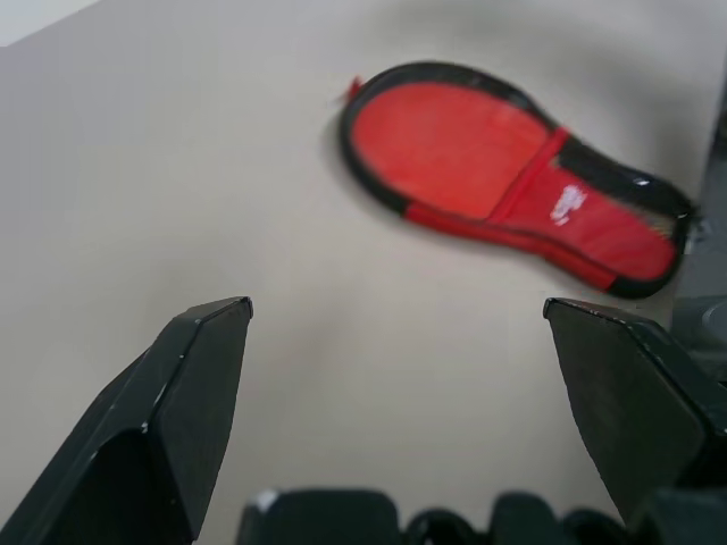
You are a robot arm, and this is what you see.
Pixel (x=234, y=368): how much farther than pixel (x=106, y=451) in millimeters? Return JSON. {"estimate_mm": 33}
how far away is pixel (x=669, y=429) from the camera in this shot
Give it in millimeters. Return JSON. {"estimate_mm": 62}
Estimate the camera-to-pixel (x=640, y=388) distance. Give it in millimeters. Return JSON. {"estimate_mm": 68}
